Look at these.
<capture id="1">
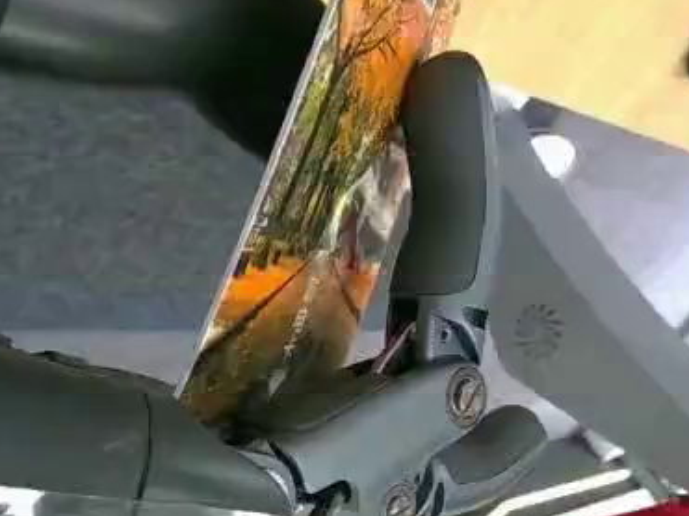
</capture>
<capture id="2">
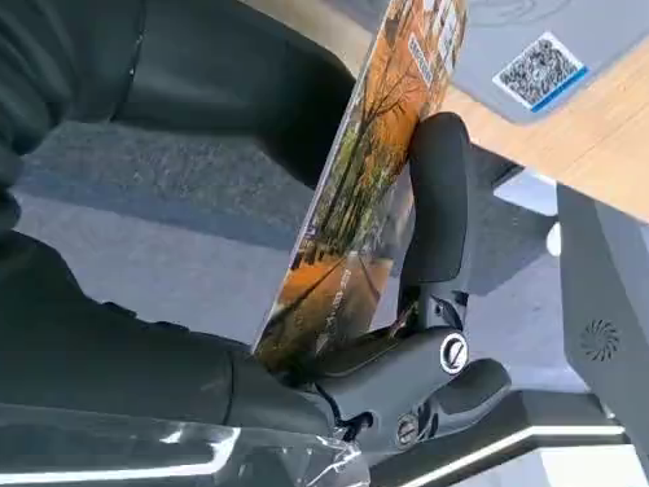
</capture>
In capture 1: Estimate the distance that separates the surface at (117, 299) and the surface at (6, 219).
0.29 m
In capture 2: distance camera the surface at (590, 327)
1.13 m
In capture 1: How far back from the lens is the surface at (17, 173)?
1.17 m
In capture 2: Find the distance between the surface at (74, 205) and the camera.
1.25 m
